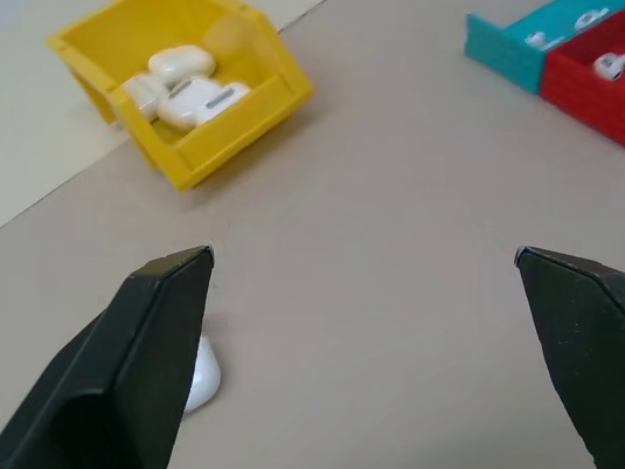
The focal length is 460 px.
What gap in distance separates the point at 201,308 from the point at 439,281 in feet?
0.574

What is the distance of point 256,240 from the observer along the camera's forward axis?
11.22 inches

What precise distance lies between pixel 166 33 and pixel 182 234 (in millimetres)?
194

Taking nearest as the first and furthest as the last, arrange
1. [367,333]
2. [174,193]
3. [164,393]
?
[164,393], [367,333], [174,193]

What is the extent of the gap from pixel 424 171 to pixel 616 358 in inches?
9.01

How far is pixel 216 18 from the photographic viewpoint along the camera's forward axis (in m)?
0.333

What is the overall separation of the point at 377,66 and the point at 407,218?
0.496 ft

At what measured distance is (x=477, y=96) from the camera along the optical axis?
31.8 centimetres

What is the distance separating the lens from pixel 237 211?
30.2 centimetres

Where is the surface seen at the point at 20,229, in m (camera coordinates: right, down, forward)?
(-0.218, -0.003, 0.344)

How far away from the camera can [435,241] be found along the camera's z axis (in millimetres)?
258

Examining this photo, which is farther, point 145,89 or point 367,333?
point 145,89

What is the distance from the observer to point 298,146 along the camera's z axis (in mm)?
325

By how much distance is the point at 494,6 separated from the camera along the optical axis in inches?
14.72

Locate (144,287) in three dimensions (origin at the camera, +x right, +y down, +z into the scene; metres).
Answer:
(-0.027, 0.008, 0.073)

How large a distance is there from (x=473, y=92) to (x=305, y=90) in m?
0.118

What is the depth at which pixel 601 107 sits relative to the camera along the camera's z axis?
0.266m

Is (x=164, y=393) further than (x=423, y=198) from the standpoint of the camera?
No

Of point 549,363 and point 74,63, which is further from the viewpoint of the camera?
point 74,63

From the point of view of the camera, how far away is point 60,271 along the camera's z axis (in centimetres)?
31.0

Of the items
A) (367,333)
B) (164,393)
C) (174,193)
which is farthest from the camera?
(174,193)

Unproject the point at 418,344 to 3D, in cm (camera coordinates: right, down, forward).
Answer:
(5.3, 5.4, 22.5)

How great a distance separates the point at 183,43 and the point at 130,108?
0.490ft
